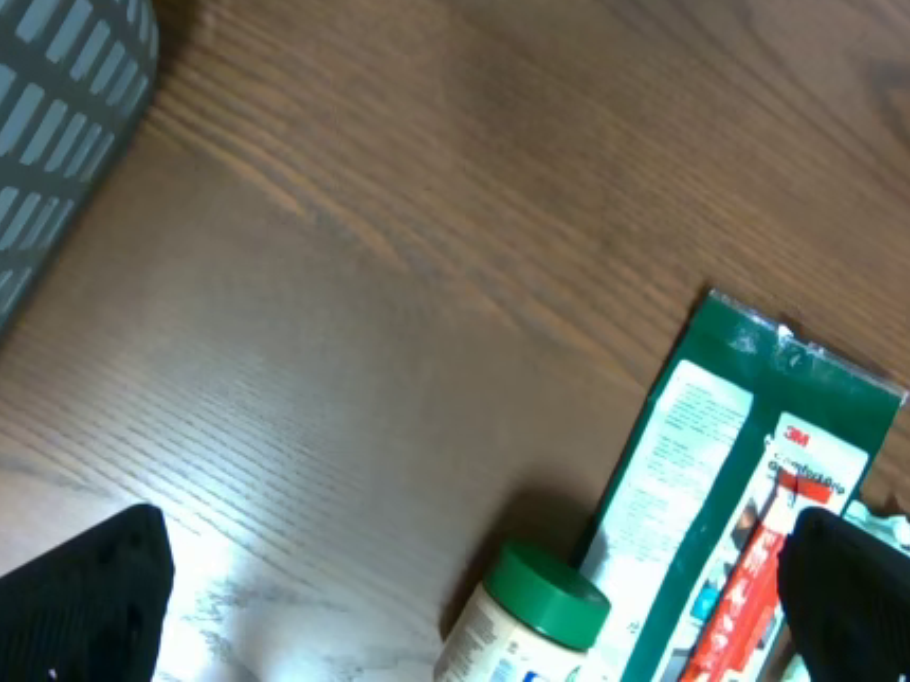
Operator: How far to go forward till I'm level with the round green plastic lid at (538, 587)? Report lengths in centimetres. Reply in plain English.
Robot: Ignoring sideways offset, the round green plastic lid at (538, 587) is ahead of the fingertips along the tool axis by 17.3 centimetres.
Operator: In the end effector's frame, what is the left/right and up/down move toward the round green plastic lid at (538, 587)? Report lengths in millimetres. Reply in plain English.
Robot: The in-plane displacement from the gripper axis to the round green plastic lid at (538, 587) amounts to 35 millimetres to the right and 206 millimetres down.
